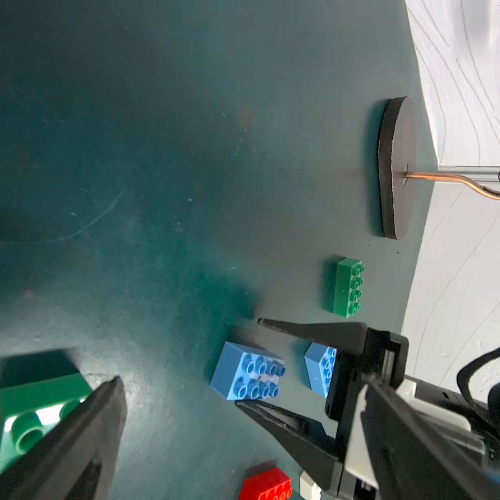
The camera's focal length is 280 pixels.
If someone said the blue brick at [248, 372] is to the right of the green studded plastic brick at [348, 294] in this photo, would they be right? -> no
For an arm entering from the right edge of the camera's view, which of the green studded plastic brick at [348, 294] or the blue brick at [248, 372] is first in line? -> the green studded plastic brick
